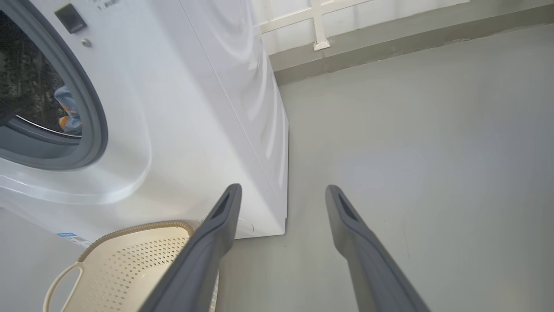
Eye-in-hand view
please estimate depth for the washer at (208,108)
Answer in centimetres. about 23 cm
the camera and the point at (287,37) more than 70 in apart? no
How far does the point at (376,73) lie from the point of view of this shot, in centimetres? about 75 cm
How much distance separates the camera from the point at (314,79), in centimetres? about 85 cm
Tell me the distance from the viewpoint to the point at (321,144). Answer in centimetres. about 58 cm
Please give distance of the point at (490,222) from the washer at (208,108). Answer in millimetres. about 454 mm
